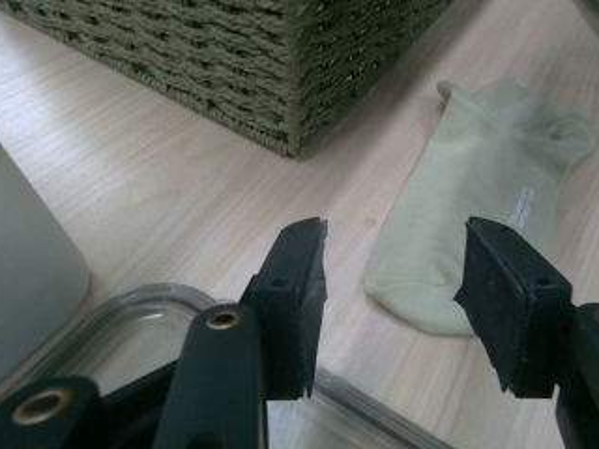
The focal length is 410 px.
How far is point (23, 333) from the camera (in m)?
0.134
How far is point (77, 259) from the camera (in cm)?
15.0
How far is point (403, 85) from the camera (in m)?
0.261
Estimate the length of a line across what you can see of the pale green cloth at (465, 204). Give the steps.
Physical size ≈ 7.6 cm
Edge pixels: (409, 179), (549, 242)
Size in pixels = √((549 - 409)² + (242 - 179)²) = 154 px
